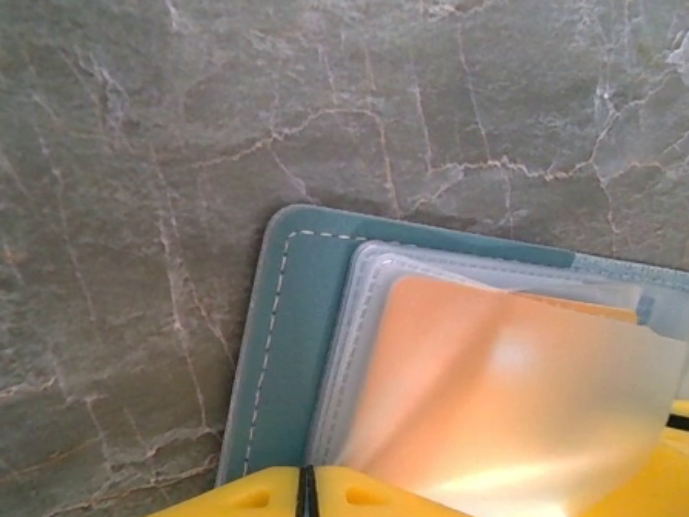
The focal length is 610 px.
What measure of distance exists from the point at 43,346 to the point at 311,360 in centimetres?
3.8

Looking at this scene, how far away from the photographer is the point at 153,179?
3.07 inches

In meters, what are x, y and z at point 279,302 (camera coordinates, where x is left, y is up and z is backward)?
(0.010, -0.007, -0.089)

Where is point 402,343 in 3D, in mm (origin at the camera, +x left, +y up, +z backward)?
(-9, -14, -97)

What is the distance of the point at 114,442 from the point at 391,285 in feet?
0.156

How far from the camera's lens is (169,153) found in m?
0.078

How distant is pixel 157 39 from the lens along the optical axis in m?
0.074

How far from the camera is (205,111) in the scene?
79 millimetres

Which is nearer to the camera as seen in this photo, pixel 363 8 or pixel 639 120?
pixel 363 8

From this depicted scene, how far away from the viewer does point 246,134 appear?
0.082 m

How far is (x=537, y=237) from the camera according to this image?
0.361 feet

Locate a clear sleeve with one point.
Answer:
[352, 346]

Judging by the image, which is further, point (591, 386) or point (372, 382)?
point (591, 386)

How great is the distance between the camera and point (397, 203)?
0.095m

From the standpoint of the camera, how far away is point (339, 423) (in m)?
0.096

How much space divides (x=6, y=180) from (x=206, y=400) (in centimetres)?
4.2

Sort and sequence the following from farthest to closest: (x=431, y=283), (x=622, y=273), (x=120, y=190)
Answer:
1. (x=622, y=273)
2. (x=431, y=283)
3. (x=120, y=190)

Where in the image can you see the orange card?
[491, 393]

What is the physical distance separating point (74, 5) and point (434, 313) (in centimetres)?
6.7
